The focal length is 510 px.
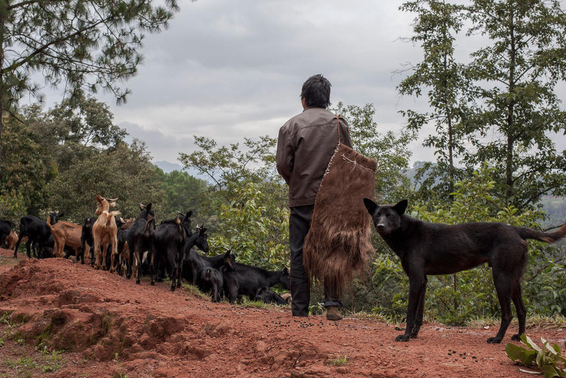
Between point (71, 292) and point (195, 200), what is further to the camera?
point (195, 200)

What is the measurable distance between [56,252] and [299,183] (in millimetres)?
6778

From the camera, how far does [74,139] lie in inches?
1399

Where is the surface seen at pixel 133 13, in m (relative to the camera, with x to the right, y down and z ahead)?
(-4.35, -5.10, 14.79)

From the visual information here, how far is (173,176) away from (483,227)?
64.6 metres

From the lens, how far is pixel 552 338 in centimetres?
501

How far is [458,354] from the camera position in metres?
4.00

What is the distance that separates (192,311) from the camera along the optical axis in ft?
18.8

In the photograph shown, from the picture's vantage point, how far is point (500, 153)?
55.1 feet

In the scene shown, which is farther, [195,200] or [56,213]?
[195,200]

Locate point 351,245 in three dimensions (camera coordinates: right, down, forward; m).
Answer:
(0.76, 0.63, 5.74)

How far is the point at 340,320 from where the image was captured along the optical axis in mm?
6040

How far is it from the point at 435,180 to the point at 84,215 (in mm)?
17788

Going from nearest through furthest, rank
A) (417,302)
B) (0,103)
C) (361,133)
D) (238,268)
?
(417,302), (238,268), (0,103), (361,133)

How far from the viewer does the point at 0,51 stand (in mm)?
13940

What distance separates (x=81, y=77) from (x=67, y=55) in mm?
750

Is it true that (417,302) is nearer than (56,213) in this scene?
Yes

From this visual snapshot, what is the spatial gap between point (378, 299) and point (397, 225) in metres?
12.6

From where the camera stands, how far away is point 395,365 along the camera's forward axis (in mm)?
3671

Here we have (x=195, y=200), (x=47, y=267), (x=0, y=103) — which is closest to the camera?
(x=47, y=267)

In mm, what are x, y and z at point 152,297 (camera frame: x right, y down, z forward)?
(-1742, 1442, 6823)

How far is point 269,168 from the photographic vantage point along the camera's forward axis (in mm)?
26304

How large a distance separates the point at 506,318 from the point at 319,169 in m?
2.42
